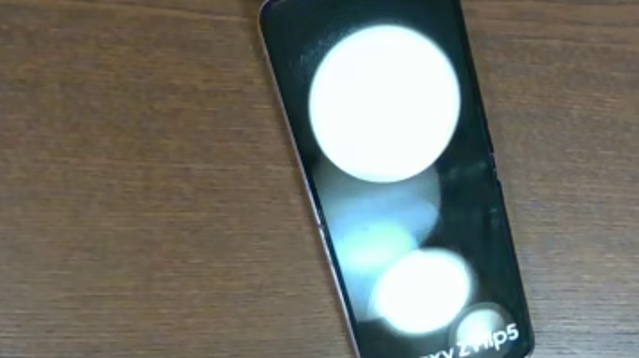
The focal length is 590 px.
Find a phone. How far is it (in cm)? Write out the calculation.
Position in the image: (362, 31)
Opposite edges: (313, 203), (492, 150)
Apparent span = √((492 - 313)² + (203 - 150)²) = 187 px
Actual span ≈ 7.1 cm
Depth = focal length × actual span / apparent span = 590 × 7.1 / 187 = 22.4 cm
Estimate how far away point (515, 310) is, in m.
0.235
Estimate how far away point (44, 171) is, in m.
0.216
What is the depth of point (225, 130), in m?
0.218
